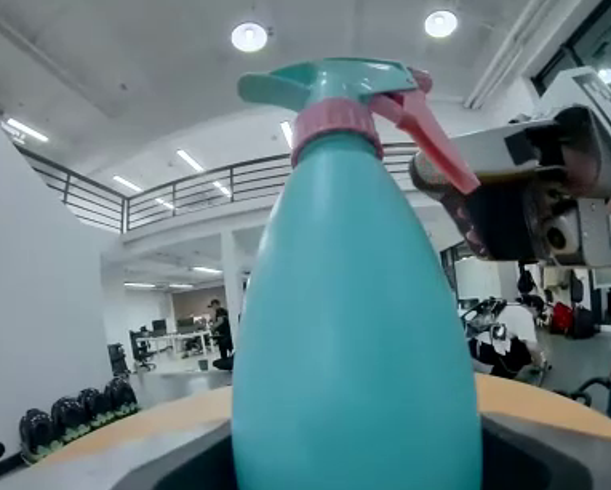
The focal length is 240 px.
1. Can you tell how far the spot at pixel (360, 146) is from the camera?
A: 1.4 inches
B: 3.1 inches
B: 3.1 inches
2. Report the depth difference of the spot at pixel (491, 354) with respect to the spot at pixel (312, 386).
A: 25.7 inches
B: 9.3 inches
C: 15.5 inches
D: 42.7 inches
D: 42.7 inches
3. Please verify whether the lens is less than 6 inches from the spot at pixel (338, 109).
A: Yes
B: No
A: Yes
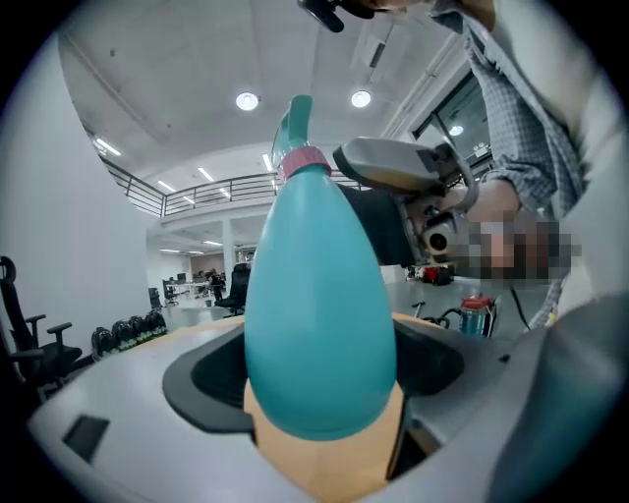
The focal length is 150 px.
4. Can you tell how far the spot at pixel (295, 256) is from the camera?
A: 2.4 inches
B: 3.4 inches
A: 2.4 inches
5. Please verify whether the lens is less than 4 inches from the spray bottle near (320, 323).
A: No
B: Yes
B: Yes
